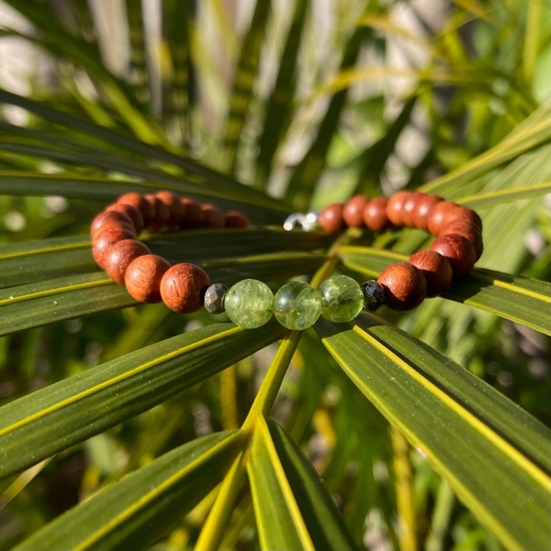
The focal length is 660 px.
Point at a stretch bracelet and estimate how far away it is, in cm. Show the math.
Pixel: (292, 293)
Edge pixels: (93, 257), (479, 254)
Size in the image = sqrt((479 - 93)^2 + (257 - 254)^2) = 386 px
Physical size ≈ 6.6 cm
Depth = focal length * physical size / size in the image = 660 * 6.6 / 386 = 11.3 cm
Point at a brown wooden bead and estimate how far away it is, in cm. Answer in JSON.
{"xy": [184, 287], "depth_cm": 11.1}
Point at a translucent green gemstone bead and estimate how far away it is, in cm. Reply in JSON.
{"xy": [249, 303], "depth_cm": 10.6}
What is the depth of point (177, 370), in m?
0.095
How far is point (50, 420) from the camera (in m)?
0.087
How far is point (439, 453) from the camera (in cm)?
8.2
